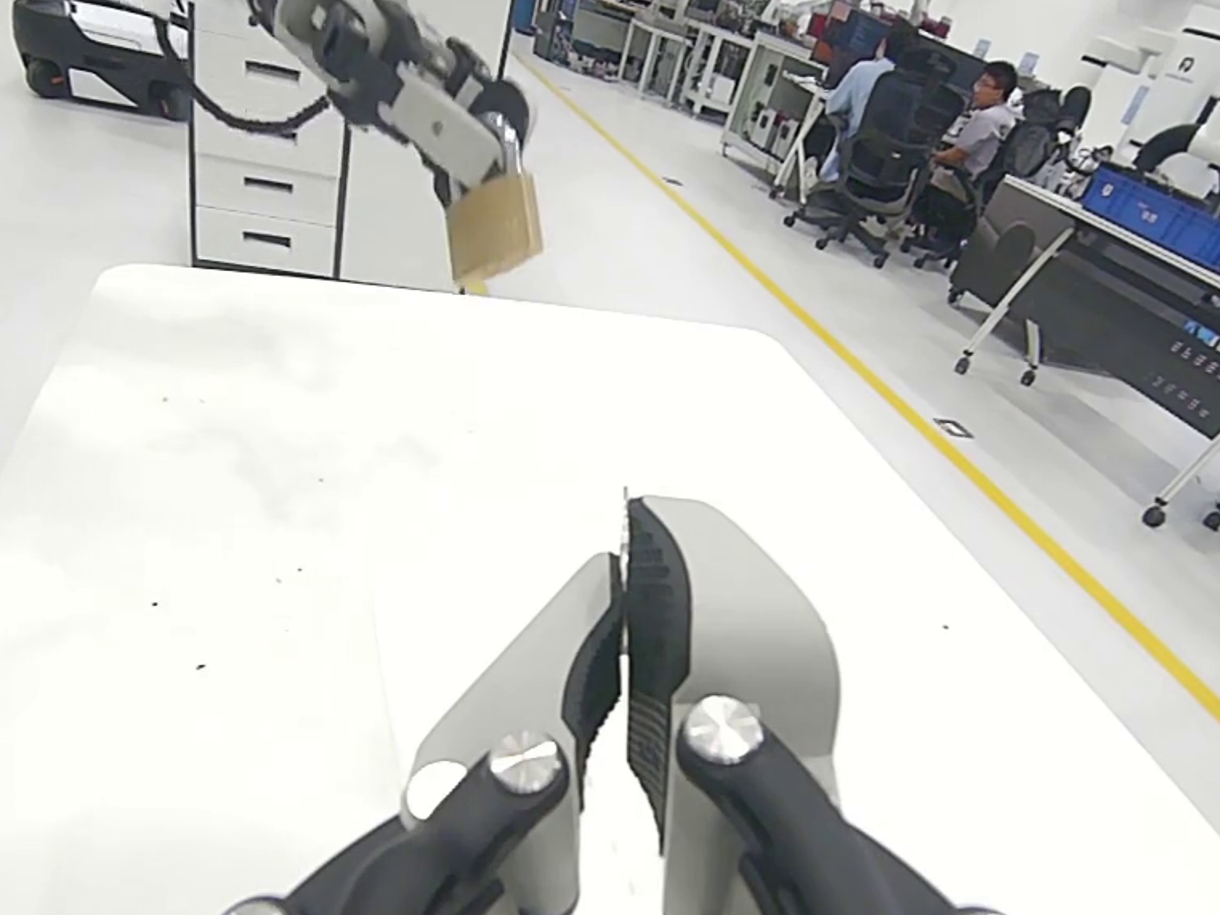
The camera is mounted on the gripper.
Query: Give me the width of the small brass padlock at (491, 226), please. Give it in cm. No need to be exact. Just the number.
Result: 4
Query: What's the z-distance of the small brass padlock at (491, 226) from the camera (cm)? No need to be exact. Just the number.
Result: 30
